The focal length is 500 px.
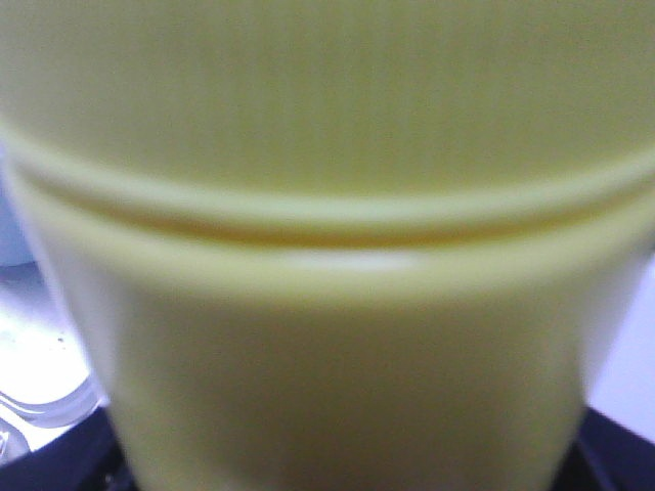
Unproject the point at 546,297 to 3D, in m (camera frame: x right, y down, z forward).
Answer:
(0.087, 0.025, 0.200)

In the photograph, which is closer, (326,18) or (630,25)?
(326,18)

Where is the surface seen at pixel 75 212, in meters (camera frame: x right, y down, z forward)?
(-0.106, -0.009, 0.215)

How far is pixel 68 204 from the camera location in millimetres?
218

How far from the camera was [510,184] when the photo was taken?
0.225 meters

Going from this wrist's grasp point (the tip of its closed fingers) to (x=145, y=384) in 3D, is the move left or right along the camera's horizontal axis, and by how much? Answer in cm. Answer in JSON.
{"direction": "left", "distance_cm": 4.3}

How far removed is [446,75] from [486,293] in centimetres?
8.8

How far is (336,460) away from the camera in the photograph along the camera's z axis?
0.097 meters

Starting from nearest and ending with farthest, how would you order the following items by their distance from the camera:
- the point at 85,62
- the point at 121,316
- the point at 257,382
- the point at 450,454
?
the point at 450,454, the point at 257,382, the point at 121,316, the point at 85,62

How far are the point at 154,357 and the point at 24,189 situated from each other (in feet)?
0.530

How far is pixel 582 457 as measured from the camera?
0.201ft

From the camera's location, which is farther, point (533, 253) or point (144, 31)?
point (533, 253)

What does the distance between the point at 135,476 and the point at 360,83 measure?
0.532 ft

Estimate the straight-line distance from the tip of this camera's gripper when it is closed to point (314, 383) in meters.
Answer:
0.006

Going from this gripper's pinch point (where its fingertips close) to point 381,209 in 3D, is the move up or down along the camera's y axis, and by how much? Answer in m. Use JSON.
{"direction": "up", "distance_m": 0.042}

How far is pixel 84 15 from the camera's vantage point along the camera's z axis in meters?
0.196

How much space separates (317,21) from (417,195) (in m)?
0.078

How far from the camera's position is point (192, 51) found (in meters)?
0.194

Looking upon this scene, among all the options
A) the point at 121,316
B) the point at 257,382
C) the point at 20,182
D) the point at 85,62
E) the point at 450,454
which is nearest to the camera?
the point at 450,454

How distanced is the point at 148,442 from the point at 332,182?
0.470ft

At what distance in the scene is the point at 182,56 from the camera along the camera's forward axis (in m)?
0.196

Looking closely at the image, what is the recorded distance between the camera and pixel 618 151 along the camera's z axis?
25.0cm

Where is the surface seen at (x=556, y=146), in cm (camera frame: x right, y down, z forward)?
(10.5, -3.9, 23.0)

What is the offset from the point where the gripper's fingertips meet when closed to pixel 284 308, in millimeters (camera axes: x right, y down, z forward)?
(-14, -12, 14)

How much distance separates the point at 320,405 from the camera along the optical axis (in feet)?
0.336

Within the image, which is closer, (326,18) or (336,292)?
(336,292)

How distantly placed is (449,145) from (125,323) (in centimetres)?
14.3
